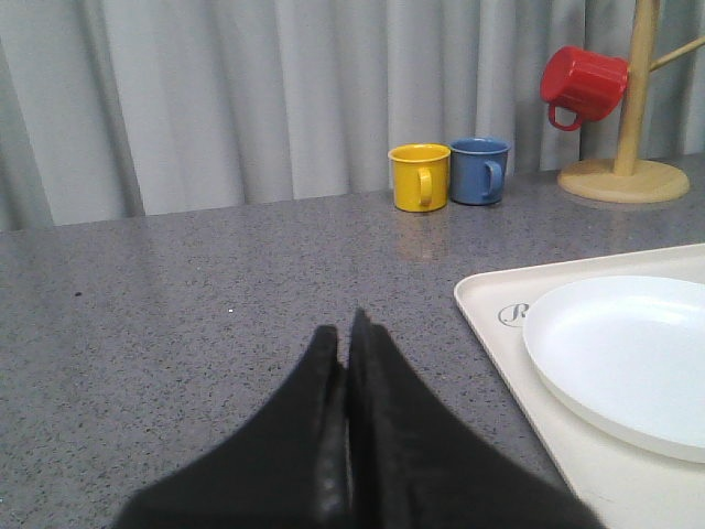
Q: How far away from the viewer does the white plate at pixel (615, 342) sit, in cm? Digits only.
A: 40
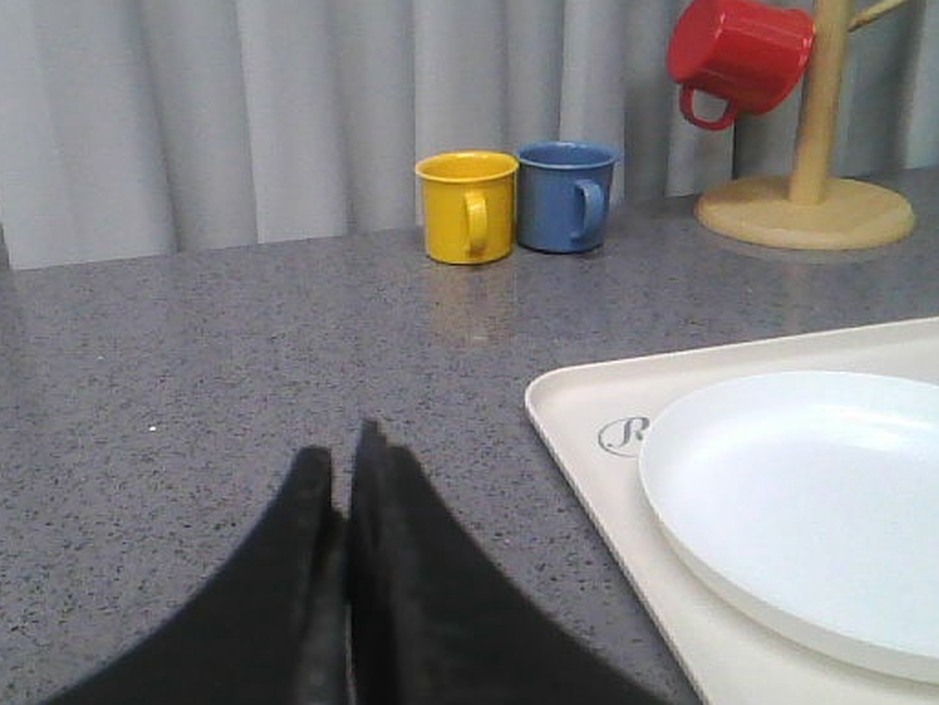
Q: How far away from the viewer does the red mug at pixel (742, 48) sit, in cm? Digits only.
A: 61
